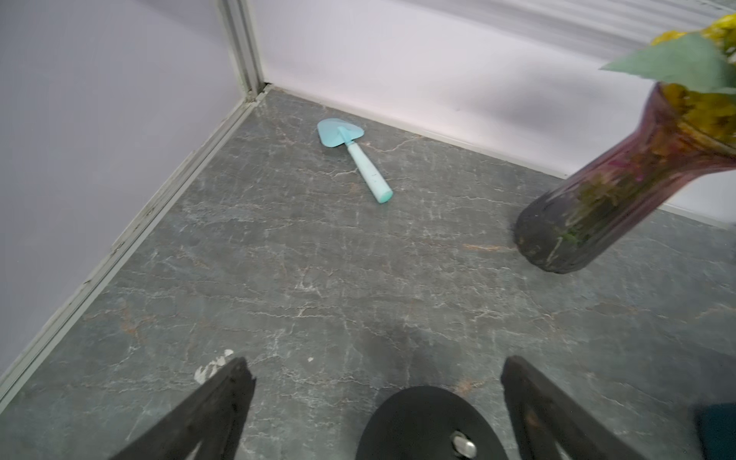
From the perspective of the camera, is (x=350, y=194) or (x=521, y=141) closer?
(x=350, y=194)

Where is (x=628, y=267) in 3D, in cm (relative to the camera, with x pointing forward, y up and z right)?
(38.7, -5.8, 38.5)

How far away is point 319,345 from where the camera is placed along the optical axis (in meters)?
0.288

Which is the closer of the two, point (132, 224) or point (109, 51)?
point (109, 51)

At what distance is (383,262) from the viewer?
0.346m

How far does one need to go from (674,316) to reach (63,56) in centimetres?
78.2

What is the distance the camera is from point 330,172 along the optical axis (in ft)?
1.356

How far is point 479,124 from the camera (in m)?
0.476

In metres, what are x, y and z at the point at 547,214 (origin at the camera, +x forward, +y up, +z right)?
(0.340, 0.015, 0.232)

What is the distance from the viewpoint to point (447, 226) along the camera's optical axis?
38.6 centimetres

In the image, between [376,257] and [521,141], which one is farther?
[521,141]

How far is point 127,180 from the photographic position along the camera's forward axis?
346 mm

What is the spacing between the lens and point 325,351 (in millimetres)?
286

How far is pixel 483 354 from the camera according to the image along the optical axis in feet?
0.993

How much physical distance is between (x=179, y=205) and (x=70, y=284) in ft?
0.452

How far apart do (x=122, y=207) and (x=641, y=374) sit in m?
0.685

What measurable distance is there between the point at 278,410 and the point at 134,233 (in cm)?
27.6
